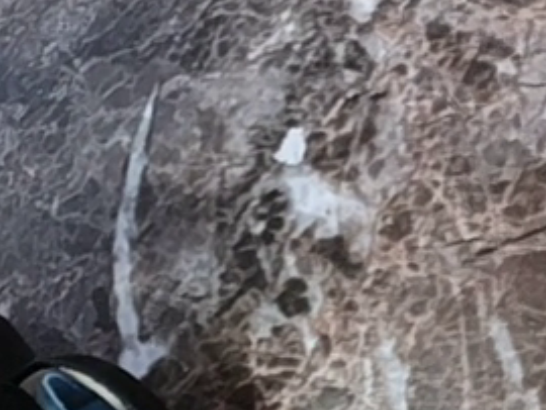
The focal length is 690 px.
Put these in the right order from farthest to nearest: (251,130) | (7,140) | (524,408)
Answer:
(7,140), (251,130), (524,408)

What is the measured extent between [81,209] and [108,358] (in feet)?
0.095

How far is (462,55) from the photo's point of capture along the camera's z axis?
94 mm

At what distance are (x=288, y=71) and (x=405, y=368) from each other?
0.159ft

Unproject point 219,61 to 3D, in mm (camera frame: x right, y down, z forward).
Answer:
(-9, -24, 115)

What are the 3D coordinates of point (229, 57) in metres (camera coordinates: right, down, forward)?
(-0.007, -0.025, 0.115)

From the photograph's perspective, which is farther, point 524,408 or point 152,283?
point 152,283

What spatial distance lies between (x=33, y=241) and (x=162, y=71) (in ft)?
0.147

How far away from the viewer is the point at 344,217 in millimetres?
100

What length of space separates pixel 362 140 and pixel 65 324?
0.068 meters

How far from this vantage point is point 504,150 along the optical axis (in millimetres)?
89

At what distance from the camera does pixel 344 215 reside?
0.329ft

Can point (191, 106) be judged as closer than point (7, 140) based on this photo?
Yes

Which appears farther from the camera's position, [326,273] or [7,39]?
[7,39]

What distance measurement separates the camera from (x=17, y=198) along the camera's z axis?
0.140 meters

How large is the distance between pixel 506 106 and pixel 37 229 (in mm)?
93

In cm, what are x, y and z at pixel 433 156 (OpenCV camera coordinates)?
(2.2, -0.7, 9.4)

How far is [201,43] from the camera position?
4.65 inches

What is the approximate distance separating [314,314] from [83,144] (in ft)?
0.193

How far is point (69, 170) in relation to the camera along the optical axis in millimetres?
132

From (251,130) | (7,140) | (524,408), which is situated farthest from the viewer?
(7,140)

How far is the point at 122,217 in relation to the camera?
0.123 m

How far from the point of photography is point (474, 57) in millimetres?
93
